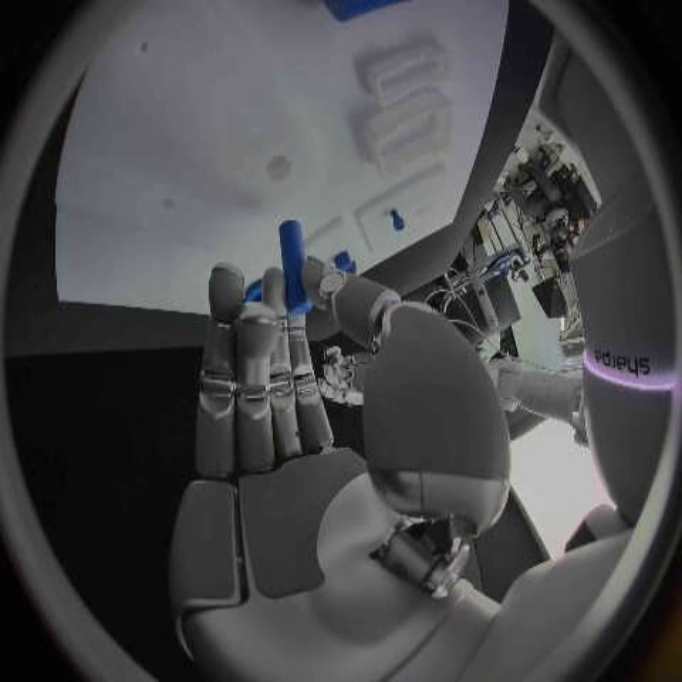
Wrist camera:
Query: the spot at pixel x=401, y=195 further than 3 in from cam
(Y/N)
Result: Y
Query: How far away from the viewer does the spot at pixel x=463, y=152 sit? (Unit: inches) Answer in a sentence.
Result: It's 5.6 in away.
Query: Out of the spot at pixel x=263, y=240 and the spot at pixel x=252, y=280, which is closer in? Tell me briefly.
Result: Going with the spot at pixel x=263, y=240.
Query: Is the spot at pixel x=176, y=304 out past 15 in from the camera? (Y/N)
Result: N
